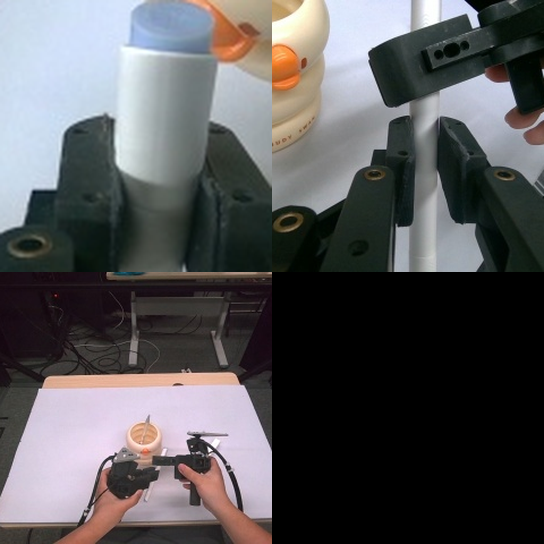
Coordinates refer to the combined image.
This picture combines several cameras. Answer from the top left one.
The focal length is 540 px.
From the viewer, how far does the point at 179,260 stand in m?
0.10

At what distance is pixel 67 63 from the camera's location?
363 millimetres

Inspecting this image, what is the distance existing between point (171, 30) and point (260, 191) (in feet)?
0.09

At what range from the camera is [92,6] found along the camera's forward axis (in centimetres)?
36.0

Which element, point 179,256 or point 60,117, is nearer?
point 179,256

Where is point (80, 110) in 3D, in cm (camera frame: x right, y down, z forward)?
(-3.5, -1.6, 33.3)

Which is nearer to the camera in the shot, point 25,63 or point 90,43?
point 90,43

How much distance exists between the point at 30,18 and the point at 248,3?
0.33 metres

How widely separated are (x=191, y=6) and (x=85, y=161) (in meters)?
0.03

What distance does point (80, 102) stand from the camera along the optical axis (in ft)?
1.10

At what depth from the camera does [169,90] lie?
0.08m

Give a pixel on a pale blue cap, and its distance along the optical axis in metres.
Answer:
[169, 30], 0.080 metres

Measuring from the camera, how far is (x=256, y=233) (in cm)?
7.9

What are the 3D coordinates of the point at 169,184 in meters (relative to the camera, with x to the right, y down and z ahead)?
(0.005, 0.008, 0.088)

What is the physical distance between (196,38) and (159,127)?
0.01 metres

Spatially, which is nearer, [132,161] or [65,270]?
[65,270]

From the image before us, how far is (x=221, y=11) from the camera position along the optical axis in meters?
0.13

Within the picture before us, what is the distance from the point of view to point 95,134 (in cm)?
10.4
